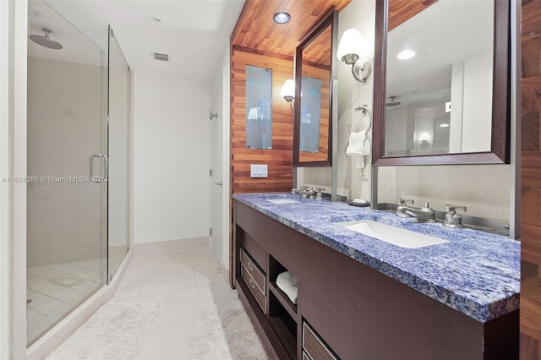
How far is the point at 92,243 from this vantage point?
2158 mm

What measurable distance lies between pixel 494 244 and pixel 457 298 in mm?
450

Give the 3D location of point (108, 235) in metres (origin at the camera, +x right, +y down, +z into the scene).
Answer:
(-1.52, 0.52, 2.28)

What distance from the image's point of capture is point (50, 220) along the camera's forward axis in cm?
193

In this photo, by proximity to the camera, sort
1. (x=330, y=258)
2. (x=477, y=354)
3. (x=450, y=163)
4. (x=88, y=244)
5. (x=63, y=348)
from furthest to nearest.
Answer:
(x=88, y=244)
(x=63, y=348)
(x=450, y=163)
(x=330, y=258)
(x=477, y=354)

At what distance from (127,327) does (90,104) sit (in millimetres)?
1790

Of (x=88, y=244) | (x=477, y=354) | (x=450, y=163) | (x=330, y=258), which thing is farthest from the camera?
(x=88, y=244)

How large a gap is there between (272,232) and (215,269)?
5.59ft

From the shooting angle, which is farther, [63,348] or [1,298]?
[63,348]

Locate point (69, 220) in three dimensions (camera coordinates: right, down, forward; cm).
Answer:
(-172, 35, 207)

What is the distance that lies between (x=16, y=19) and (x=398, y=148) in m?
1.91

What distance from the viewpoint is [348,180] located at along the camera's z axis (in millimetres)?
1655

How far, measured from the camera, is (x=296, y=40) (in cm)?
202

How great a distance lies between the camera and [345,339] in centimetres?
77

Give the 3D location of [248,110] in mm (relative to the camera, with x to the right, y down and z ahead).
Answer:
(-193, -624, 2170)

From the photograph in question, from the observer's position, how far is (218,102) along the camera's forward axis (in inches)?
109

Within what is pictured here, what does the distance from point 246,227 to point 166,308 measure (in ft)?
3.05

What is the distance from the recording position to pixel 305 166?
1.94 meters

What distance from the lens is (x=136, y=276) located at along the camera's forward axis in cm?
247

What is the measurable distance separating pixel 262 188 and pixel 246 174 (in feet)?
0.66

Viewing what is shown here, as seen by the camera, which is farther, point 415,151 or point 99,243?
point 99,243

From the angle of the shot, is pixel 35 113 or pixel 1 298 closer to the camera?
pixel 1 298

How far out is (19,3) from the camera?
1.15 meters
